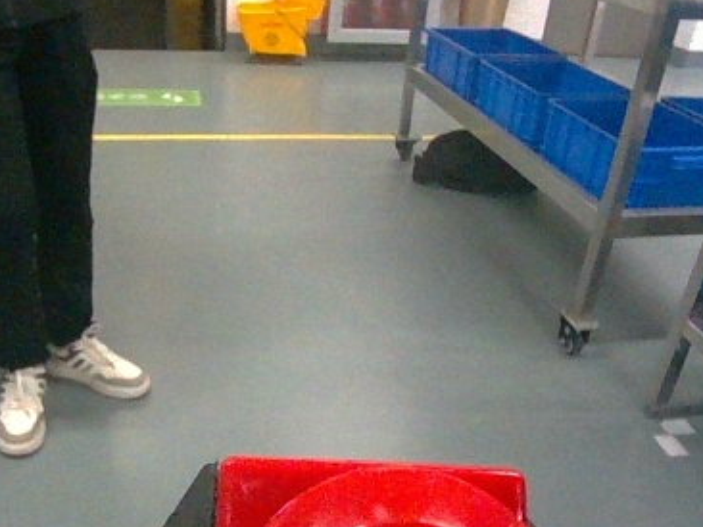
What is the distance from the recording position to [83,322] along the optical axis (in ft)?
5.56

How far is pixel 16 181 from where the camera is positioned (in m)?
1.35

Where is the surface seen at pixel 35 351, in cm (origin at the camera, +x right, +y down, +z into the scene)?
(-67.0, 18.6, 155.9)

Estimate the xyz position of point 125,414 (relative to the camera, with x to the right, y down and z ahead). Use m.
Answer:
(-0.504, 0.338, 1.654)

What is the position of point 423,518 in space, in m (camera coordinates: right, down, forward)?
(0.006, 0.022, 0.065)

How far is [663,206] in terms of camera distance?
196.4 centimetres

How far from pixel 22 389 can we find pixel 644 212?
1.49 m

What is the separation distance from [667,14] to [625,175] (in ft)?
1.14

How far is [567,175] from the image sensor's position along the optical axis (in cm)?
212.8

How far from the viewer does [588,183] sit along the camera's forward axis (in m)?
2.03

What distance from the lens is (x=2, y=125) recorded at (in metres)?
1.32

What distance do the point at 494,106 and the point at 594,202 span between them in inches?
26.24

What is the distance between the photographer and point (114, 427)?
160.8 cm

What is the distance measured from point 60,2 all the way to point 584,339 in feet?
4.83

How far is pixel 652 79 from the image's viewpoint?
5.720 feet

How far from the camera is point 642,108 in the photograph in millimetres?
1776
